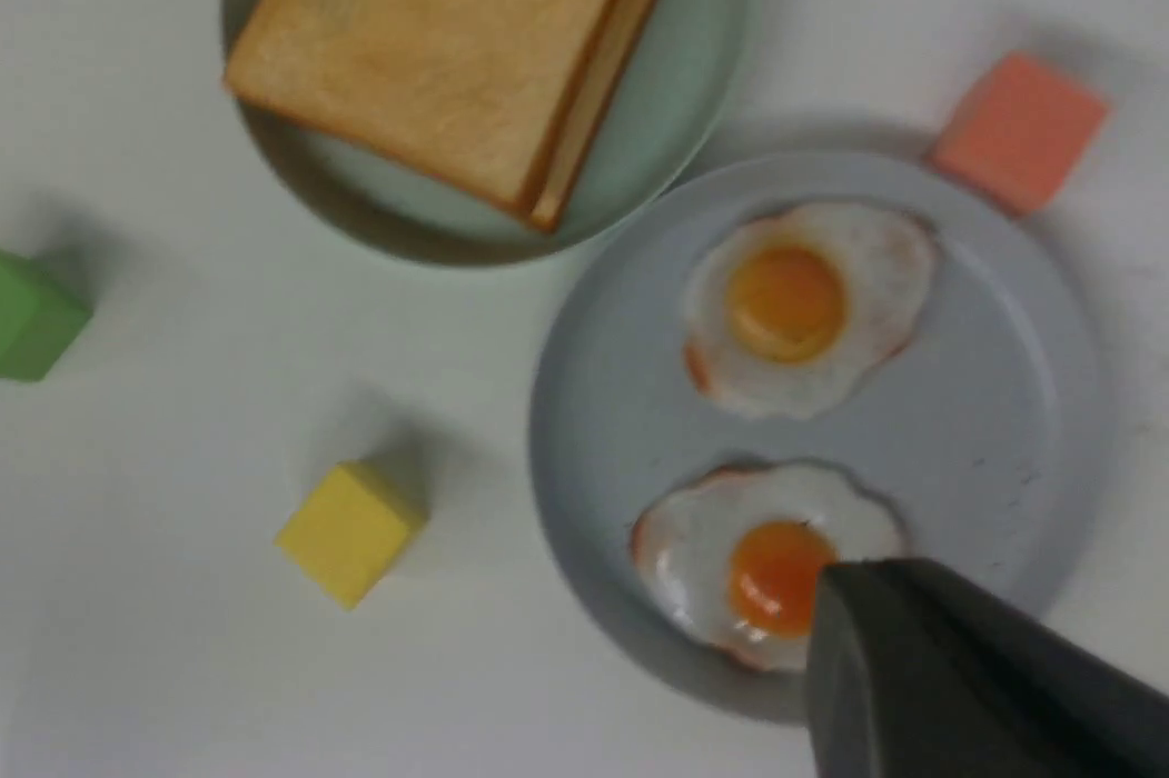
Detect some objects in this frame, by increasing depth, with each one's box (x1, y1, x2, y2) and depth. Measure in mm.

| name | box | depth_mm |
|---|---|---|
| red cube | [929, 51, 1109, 215] | 318 |
| yellow cube | [275, 461, 426, 610] | 335 |
| fried egg | [682, 202, 939, 419] | 346 |
| gray plate | [529, 152, 1110, 720] | 346 |
| fried egg | [630, 463, 907, 671] | 349 |

